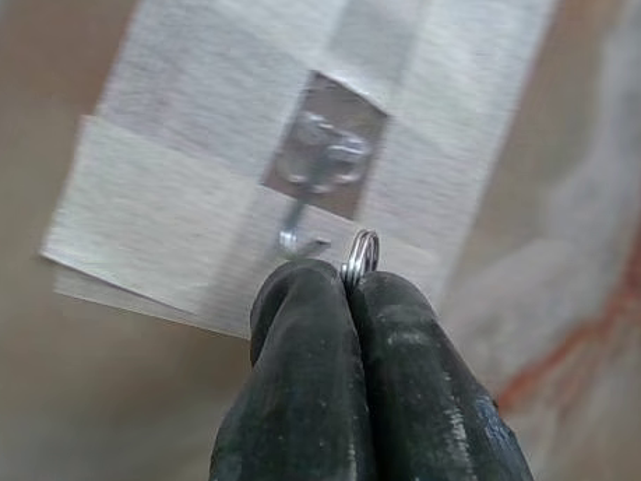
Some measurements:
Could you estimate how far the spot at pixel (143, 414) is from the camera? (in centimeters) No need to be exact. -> Approximately 12 centimeters.
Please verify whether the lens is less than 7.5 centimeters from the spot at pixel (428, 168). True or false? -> False.
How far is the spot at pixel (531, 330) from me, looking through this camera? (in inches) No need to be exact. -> Approximately 7 inches.
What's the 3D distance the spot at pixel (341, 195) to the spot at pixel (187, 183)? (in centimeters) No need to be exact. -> Approximately 4 centimeters.
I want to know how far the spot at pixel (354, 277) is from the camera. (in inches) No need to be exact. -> Approximately 5 inches.
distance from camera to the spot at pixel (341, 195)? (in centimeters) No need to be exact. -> Approximately 13 centimeters.
